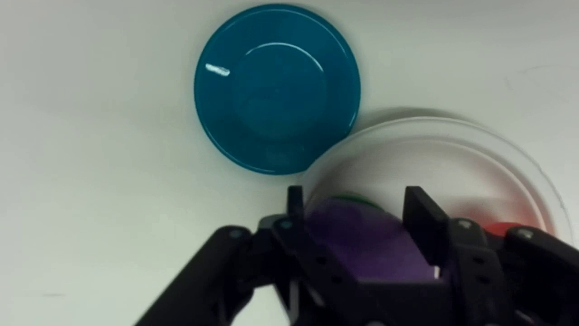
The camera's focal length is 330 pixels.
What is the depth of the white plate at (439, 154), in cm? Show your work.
Physical size ≈ 13.9 cm
Opposite edges: (321, 156), (553, 187)
Apparent size = √((553 − 321)² + (187 − 156)²) = 234 px
Distance = focal length × physical size / apparent size = 330 × 13.9 / 234 = 19.6 cm
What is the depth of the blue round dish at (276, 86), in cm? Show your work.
Physical size ≈ 10.0 cm
Opposite edges: (211, 140), (340, 34)
Apparent size = √((340 − 211)² + (140 − 34)²) = 167 px
Distance = focal length × physical size / apparent size = 330 × 10.0 / 167 = 19.8 cm
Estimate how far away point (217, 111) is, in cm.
20.5
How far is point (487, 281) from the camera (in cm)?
8.7
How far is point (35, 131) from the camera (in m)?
0.218
